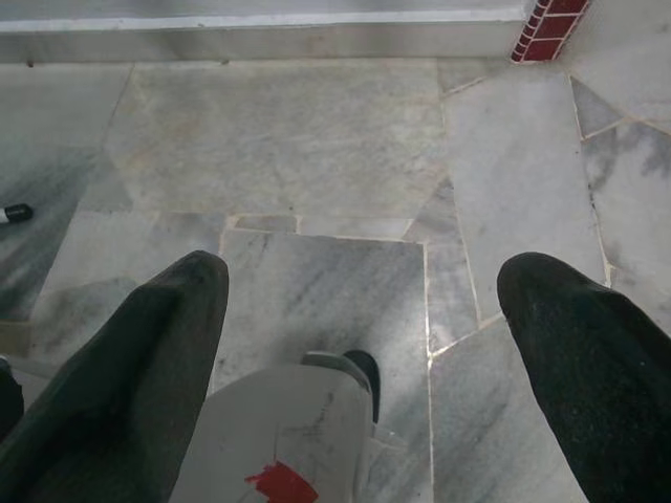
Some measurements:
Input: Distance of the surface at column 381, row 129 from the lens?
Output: 0.705 m
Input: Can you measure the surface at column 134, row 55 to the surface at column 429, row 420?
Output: 0.799 m
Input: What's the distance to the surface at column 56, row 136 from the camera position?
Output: 0.775 m
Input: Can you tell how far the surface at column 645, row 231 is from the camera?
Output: 0.625 m
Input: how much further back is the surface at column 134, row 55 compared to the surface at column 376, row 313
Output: 0.140 m
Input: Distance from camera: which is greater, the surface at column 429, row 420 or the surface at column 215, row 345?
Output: The surface at column 429, row 420
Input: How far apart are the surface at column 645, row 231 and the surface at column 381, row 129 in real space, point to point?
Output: 0.426 m
